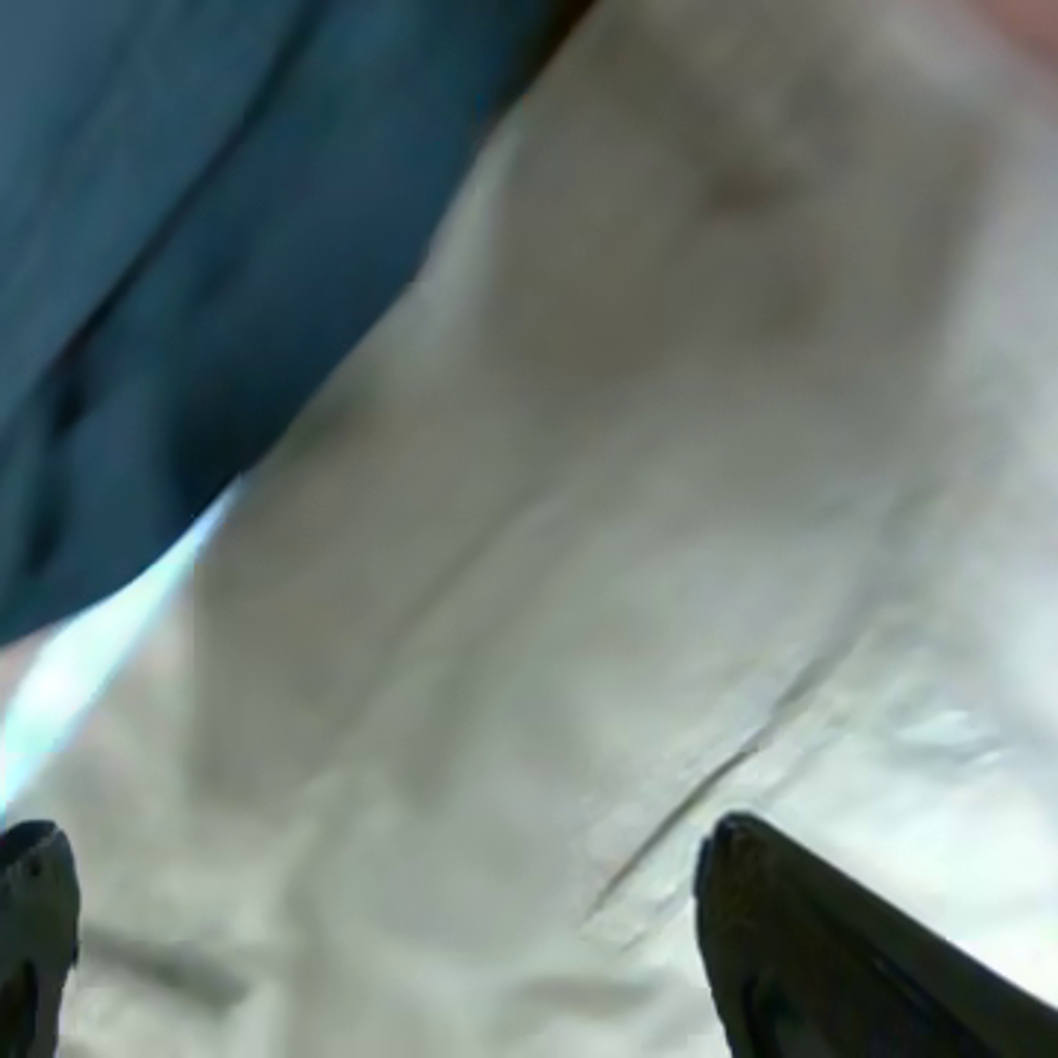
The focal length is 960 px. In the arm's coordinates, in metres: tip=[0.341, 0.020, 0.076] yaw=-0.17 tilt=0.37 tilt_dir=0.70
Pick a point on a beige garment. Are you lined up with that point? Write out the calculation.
Beige garment: pixel (783, 512)
Where the gripper would land: (272, 628)
Offset right in the image: about 0.106 m
Offset up in the image: about 0.019 m
Image right, in the arm's axes = (cos(yaw), sin(yaw)) = (cos(-0.17), sin(-0.17)) = (0.986, -0.169)
Image up, in the arm's axes = (-sin(yaw), cos(yaw)) = (0.169, 0.986)
Move = offset right * image right + offset up * image up = 0.106 * (0.986, -0.169) + 0.019 * (0.169, 0.986) = (0.108, 0.001) m
Target = tip + move = (0.341, 0.020) + (0.108, 0.001) = (0.449, 0.021) m
Distance to move = sqrt(0.108^2 + 0.001^2) = 0.108 m
Lined up (within 0.02 m)? 0.108 >= 0.02, so no
